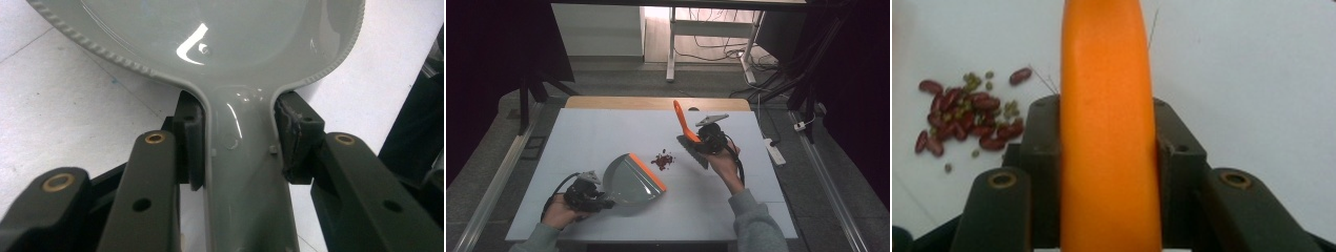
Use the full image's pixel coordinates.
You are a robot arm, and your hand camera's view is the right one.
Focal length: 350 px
Going straight from pixel (1168, 21) to the orange brush handle at (1109, 105) covers 188 millimetres.
The camera is separated from the orange brush handle at (1109, 105) by 85 millimetres.
Pixel (1104, 93) sits 86 millimetres from the camera.
Pixel (979, 52) has a depth from the camera of 227 millimetres.
The real-world distance between pixel (971, 146) and pixel (939, 63) is approximately 66 millimetres.
